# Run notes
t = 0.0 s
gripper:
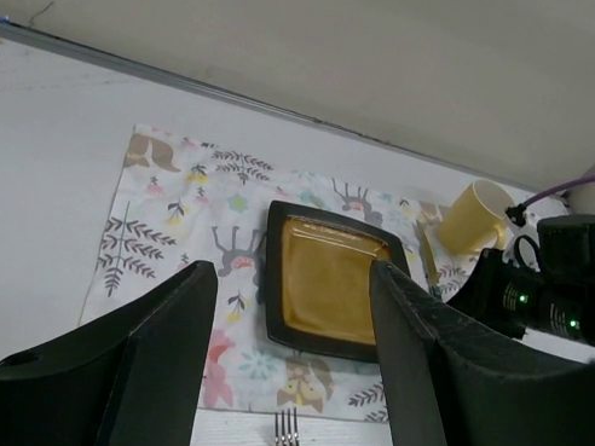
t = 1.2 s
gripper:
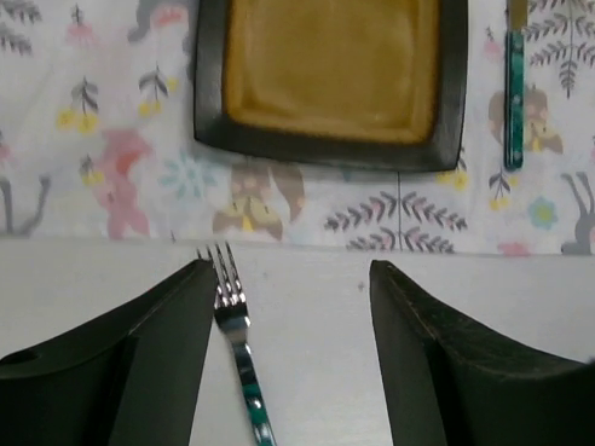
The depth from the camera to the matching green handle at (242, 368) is 323 millimetres.
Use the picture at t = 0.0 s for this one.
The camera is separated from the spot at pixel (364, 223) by 635 millimetres.
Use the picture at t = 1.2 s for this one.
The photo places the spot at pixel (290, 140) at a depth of 328 millimetres.
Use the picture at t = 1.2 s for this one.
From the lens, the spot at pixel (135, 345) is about 84 millimetres away.
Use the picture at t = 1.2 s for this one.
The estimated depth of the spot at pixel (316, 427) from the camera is 331 millimetres.
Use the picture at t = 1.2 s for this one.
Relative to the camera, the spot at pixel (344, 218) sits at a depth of 346 millimetres.
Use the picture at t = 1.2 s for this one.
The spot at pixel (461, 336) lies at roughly 83 millimetres from the camera.
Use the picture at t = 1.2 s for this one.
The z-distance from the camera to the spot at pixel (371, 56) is 357 millimetres.
